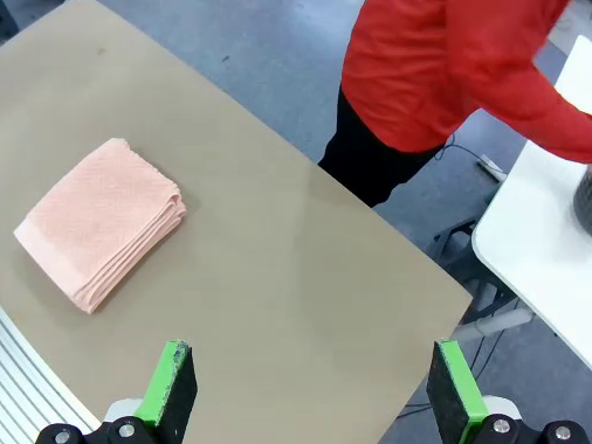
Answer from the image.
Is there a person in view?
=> Yes, part of a person can be seen near the top of the photo.
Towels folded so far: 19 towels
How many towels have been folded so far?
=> So far, 19 towels have been folded.
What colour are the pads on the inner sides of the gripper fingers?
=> Bright green
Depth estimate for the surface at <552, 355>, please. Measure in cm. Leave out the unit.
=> 167.8
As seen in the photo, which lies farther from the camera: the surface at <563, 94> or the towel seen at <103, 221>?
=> surface at <563, 94>
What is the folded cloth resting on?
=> It is resting on a flat tan tabletop.
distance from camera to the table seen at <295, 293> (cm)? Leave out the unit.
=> 70.1
